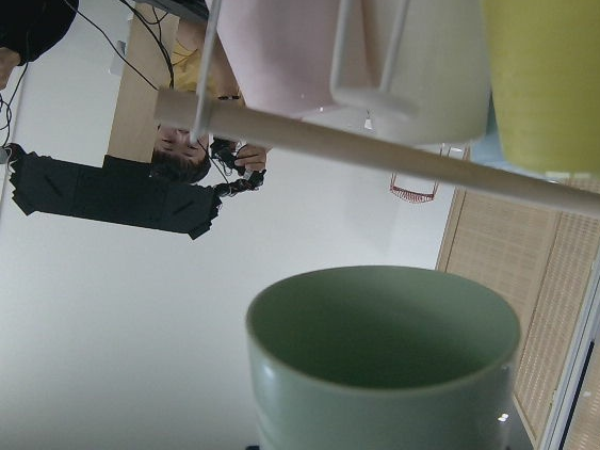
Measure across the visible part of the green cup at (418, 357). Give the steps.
Actual span ~ 6.5 cm
Opposite edges: (249, 357), (515, 357)
Span in pixels = 515 - 249 = 266 px
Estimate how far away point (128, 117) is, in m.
1.109
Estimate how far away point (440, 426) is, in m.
0.105
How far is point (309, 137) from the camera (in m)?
0.186
